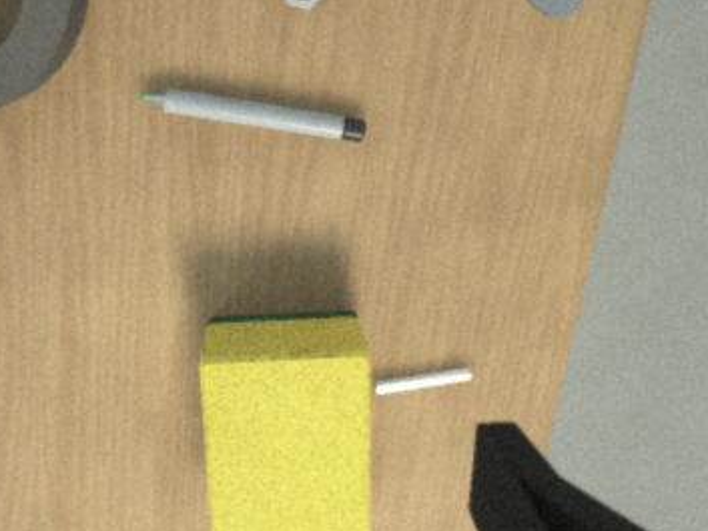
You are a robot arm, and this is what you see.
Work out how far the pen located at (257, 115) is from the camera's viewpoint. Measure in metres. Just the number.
0.260
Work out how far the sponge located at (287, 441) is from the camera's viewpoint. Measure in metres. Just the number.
0.282
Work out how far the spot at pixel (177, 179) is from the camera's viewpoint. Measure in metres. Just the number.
0.275
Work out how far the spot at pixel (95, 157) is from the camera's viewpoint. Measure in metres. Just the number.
0.267
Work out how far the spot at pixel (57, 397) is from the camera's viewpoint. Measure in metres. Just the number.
0.305
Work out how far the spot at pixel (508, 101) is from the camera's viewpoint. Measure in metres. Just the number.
0.283
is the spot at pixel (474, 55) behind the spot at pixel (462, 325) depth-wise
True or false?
False
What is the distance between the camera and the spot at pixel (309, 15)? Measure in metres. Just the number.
0.258
